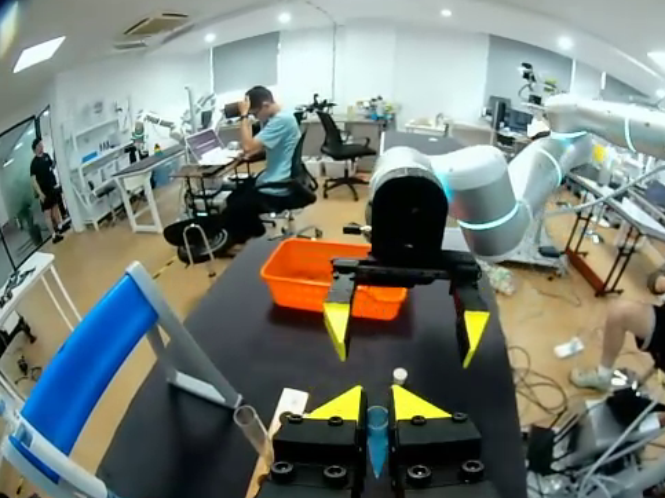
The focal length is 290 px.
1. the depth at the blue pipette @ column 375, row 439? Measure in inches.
about 3.4 in
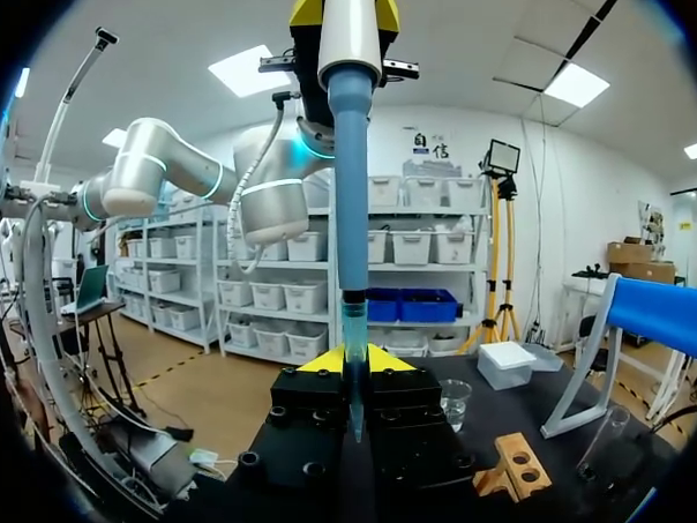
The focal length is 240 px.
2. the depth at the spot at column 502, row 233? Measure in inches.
about 79.2 in
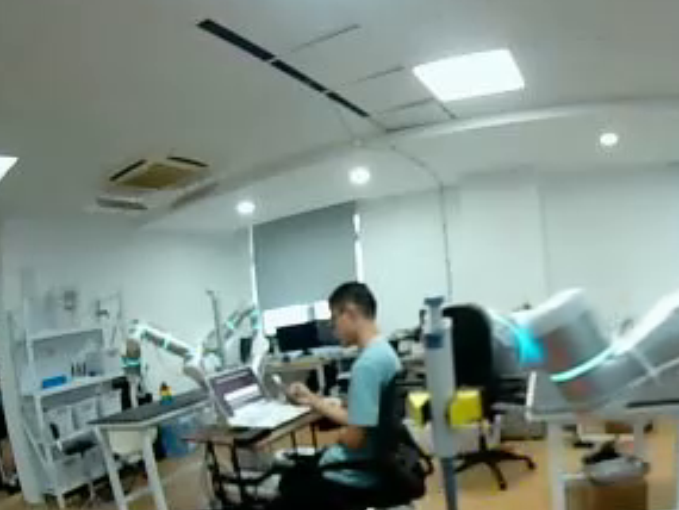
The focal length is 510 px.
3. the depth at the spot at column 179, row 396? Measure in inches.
about 140.9 in
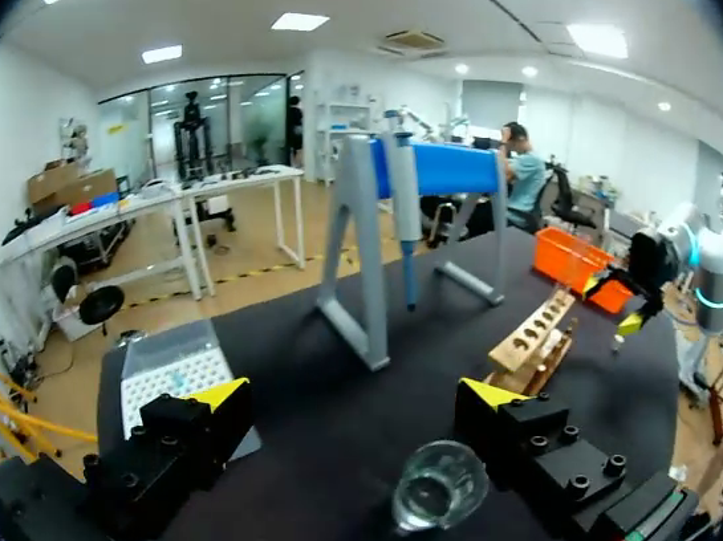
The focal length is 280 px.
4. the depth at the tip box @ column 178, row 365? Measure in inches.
about 9.5 in
